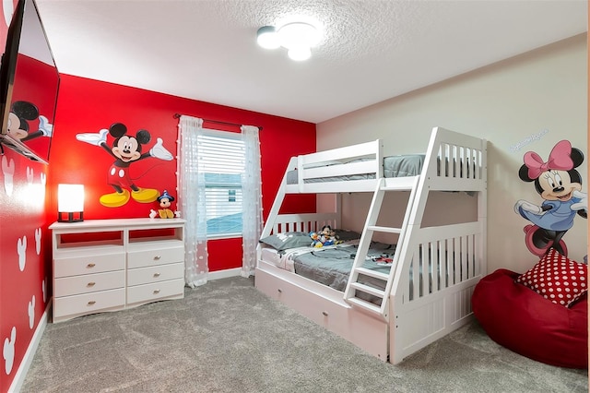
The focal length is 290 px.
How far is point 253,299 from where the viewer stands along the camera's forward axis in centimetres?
300

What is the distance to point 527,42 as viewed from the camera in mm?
2213

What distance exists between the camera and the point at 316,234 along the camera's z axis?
345 cm

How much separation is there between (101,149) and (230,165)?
140 centimetres

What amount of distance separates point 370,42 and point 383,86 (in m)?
0.93

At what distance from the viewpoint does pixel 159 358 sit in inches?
76.0

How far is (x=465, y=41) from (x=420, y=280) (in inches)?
70.9

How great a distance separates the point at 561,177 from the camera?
7.25ft

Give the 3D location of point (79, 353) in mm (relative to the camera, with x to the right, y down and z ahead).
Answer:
(-1450, 1058, 1975)

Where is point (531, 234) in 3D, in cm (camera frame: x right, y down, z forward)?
(189, 31, 235)

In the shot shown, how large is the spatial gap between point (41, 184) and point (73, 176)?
52 centimetres

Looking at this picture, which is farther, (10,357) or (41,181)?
(41,181)

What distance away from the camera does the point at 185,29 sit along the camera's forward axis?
2.04 metres

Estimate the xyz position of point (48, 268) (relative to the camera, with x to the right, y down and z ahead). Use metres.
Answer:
(-2.27, 0.67, 2.70)

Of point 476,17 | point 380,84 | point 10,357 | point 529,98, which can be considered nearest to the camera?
point 10,357

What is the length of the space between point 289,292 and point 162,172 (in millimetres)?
1962

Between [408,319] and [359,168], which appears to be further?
[359,168]

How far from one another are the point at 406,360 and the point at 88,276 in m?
2.61

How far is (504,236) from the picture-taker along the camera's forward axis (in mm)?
2498

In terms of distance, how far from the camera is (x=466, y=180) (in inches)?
93.5

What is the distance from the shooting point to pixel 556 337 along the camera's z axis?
178cm

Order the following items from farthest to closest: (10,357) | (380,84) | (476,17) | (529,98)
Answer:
(380,84)
(529,98)
(476,17)
(10,357)

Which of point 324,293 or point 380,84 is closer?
point 324,293
